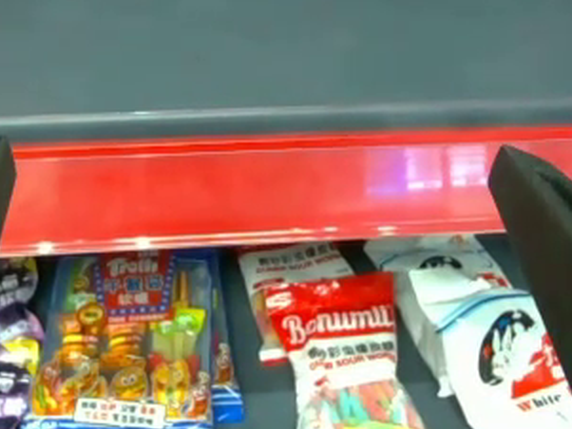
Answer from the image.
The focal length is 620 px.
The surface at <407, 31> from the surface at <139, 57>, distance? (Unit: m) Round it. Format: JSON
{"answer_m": 0.11}
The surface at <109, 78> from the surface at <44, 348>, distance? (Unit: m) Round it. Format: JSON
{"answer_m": 0.36}
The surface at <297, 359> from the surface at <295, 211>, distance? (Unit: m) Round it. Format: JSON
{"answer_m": 0.35}
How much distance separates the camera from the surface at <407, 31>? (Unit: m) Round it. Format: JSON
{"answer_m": 0.25}
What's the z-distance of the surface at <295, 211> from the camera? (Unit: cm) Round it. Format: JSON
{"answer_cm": 21}
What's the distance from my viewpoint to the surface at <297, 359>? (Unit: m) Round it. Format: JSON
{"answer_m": 0.54}
